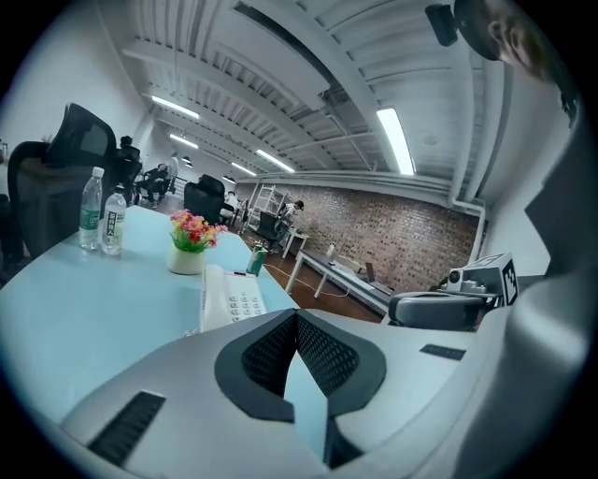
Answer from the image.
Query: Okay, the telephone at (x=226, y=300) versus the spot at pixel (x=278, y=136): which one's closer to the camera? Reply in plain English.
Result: When the telephone at (x=226, y=300) and the spot at pixel (x=278, y=136) are compared by distance to the camera, the closer is the telephone at (x=226, y=300).
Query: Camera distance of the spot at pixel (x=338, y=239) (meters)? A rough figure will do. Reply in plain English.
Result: The spot at pixel (x=338, y=239) appears at a camera distance of 3.38 m.
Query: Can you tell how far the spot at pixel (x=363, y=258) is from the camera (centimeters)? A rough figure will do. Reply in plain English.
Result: The spot at pixel (x=363, y=258) sits 287 cm from the camera.
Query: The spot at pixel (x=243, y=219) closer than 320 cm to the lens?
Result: Nope.
